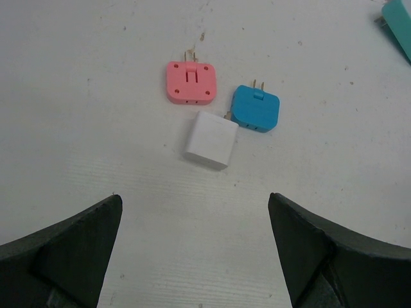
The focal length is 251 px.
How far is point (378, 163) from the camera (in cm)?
38.3
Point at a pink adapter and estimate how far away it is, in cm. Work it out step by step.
Pixel: (191, 83)
Edge pixels: (166, 82), (216, 82)
Span in the image = 216 - 166 = 50 px
Actual span: about 6.5 cm
Depth = focal length * actual span / span in the image = 251 * 6.5 / 50 = 32.6 cm
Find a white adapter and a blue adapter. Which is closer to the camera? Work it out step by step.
White adapter: pixel (210, 139), depth: about 29.4 cm
Blue adapter: pixel (256, 108), depth: about 33.5 cm
Comparison: 29.4 < 33.5
Closer: white adapter
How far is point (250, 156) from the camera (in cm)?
33.3
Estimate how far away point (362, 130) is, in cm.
39.0
